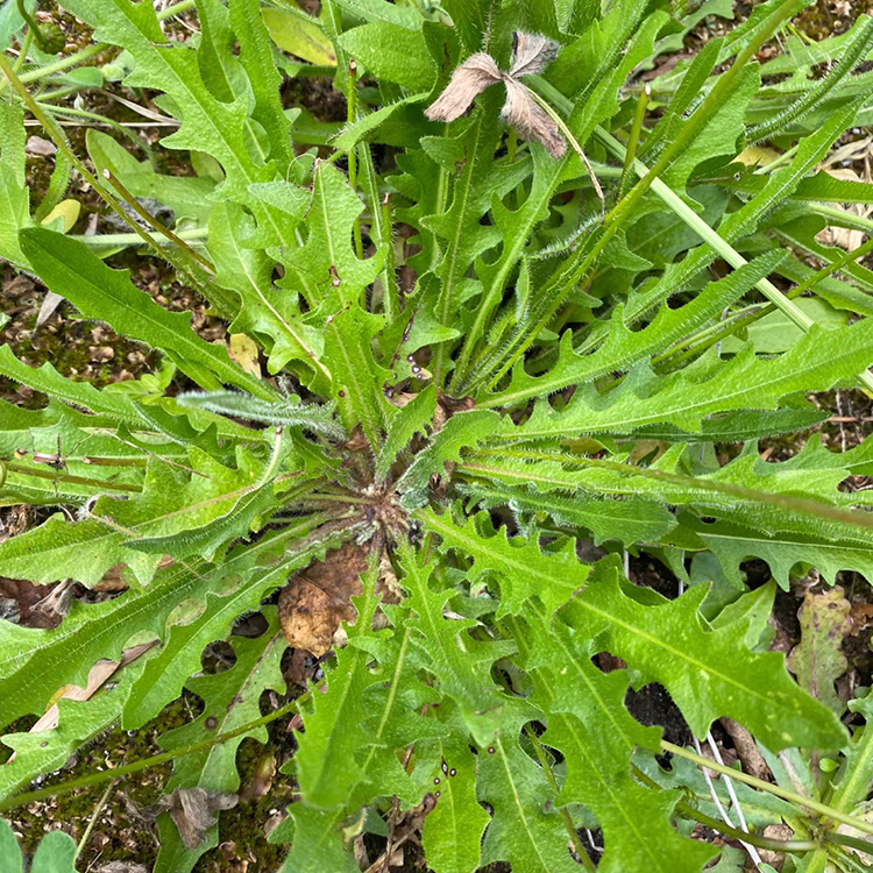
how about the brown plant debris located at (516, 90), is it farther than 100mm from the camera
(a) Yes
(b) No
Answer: (a) Yes
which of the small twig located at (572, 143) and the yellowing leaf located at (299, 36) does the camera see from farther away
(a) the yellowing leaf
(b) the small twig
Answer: (a) the yellowing leaf
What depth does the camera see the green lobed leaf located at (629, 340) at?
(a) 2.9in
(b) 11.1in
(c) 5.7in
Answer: (b) 11.1in
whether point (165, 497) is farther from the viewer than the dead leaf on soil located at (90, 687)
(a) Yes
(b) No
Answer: (b) No
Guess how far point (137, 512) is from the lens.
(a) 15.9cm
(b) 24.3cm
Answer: (b) 24.3cm
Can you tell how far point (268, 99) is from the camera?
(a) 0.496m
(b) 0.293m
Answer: (b) 0.293m
